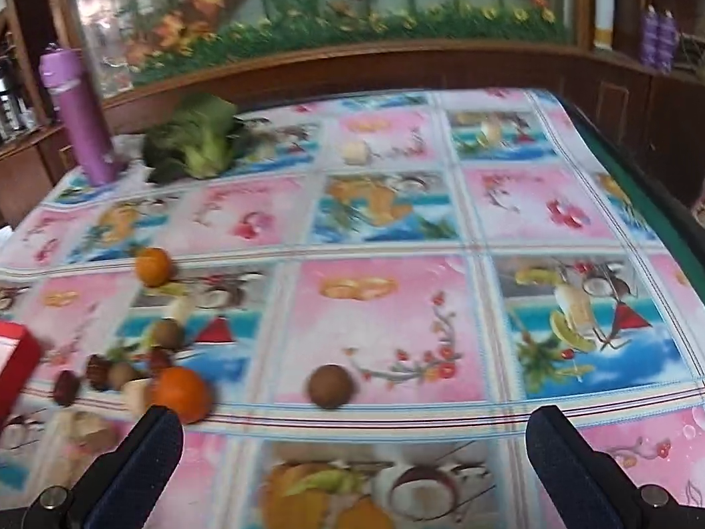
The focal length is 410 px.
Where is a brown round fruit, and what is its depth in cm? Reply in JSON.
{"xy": [331, 386], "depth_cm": 21.4}
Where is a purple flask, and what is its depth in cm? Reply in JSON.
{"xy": [64, 75], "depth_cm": 40.5}
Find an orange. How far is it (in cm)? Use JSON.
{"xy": [179, 390], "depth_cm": 20.7}
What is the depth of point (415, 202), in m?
0.37
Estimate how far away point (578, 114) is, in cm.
49.8
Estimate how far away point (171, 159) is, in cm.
45.0
